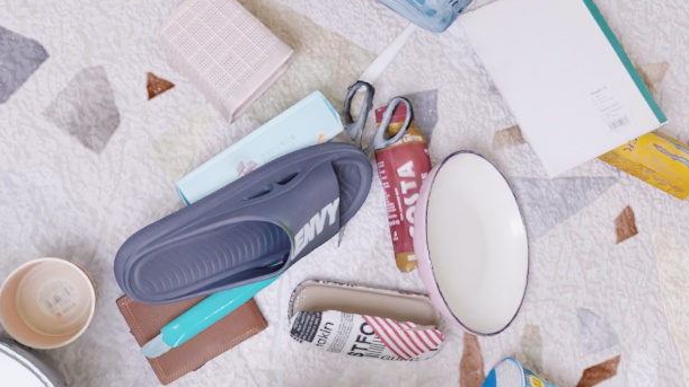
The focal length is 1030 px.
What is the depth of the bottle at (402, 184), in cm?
108.9
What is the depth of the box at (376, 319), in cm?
107.7
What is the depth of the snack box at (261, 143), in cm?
104.6
